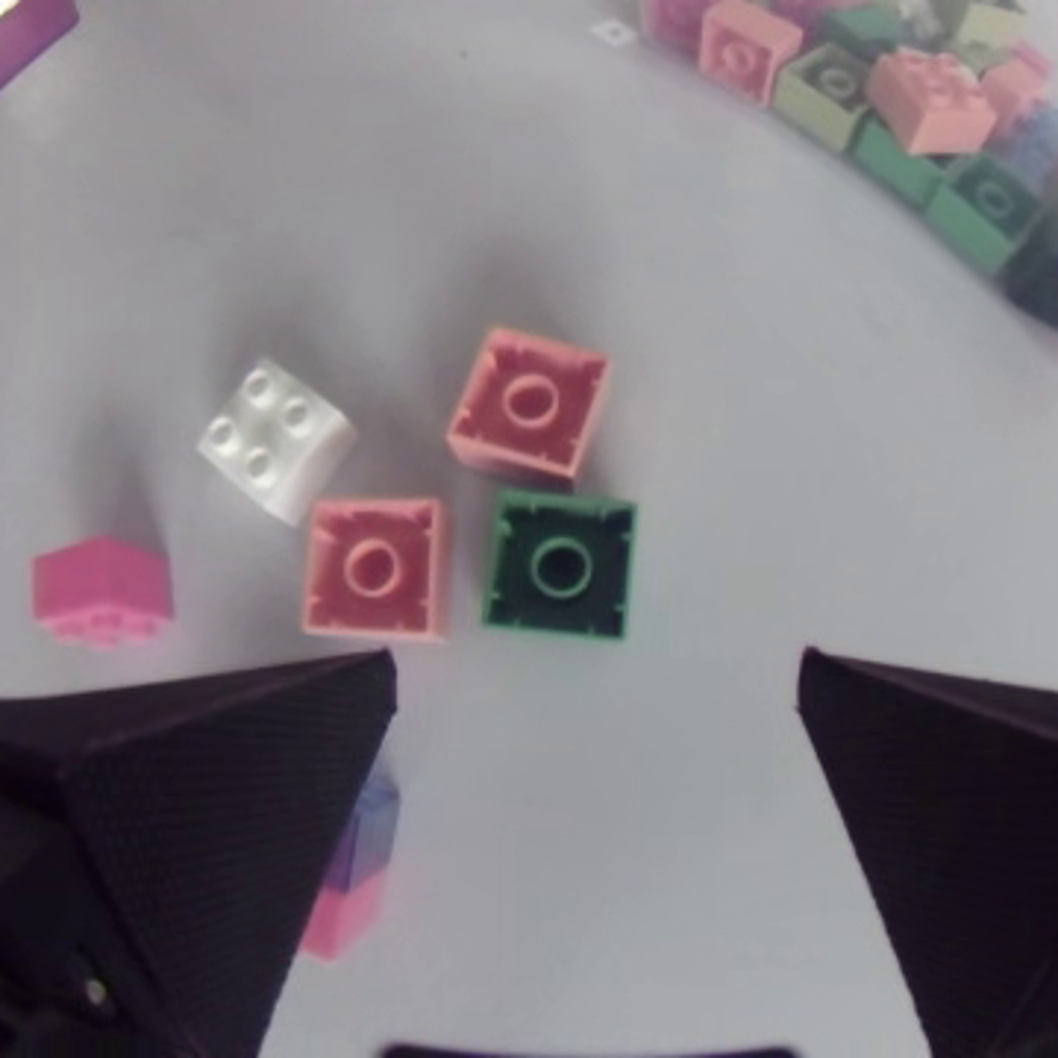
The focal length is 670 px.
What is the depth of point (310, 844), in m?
0.07
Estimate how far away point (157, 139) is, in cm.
21.8
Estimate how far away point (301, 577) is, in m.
0.17
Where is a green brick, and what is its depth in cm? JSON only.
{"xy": [562, 565], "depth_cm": 14.9}
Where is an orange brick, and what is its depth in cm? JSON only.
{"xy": [374, 565], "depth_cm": 14.9}
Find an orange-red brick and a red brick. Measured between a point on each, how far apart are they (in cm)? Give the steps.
Orange-red brick: at (530, 404), depth ≈ 16.1 cm
Red brick: at (101, 589), depth ≈ 13.1 cm
Gap across the image ≈ 11.7 cm
Depth gap = 16.1 − 13.1 = 3.0 cm
Total distance = √(gap across the image² + depth gap²) = √(11.7² + 3.0²) = 12.1 cm
